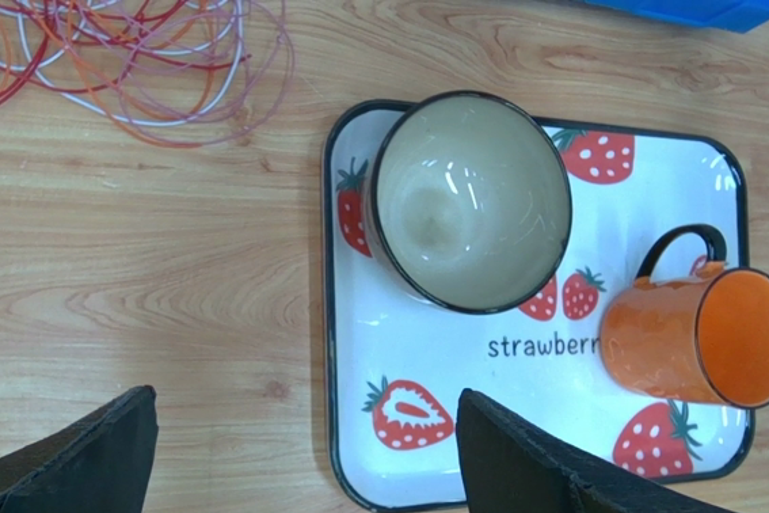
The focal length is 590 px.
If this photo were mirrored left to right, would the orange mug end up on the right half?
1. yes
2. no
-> 2
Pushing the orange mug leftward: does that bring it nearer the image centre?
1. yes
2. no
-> 1
